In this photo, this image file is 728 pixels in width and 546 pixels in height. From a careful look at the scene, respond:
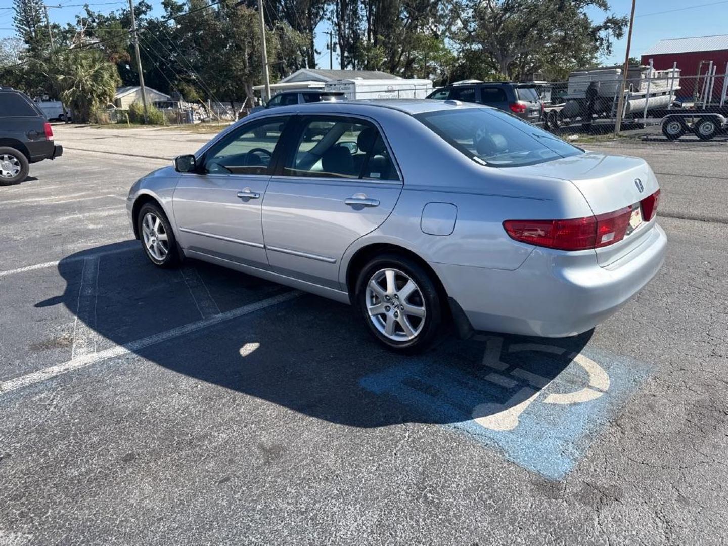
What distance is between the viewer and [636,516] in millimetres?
2285

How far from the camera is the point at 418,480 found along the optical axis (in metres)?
2.55

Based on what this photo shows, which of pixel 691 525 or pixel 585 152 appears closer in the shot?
pixel 691 525

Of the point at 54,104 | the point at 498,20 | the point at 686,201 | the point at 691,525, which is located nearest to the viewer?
the point at 691,525

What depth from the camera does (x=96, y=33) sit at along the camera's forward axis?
234ft

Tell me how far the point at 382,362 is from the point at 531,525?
1.56m

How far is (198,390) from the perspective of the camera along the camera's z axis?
3.39 metres

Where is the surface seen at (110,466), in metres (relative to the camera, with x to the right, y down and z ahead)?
(-1.25, 0.96, 2.72)

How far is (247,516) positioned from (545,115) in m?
18.9

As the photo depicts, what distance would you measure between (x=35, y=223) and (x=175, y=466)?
7.07 meters

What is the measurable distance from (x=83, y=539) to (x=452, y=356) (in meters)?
2.33

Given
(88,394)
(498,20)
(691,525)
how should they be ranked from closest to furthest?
(691,525) < (88,394) < (498,20)

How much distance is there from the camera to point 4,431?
3031mm

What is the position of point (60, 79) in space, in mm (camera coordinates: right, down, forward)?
(-26819, -17156, 48906)

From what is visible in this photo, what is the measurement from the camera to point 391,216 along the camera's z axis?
342 centimetres

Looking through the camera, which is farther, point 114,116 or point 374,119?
point 114,116

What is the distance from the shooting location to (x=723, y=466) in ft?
8.38

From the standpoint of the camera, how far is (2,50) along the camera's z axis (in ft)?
243

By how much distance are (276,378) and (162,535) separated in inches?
51.5

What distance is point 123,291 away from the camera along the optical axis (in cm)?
516

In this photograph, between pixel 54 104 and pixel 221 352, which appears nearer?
pixel 221 352

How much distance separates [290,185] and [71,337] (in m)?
2.04

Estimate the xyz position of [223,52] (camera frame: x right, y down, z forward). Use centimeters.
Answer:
(-1342, -2104, 5269)
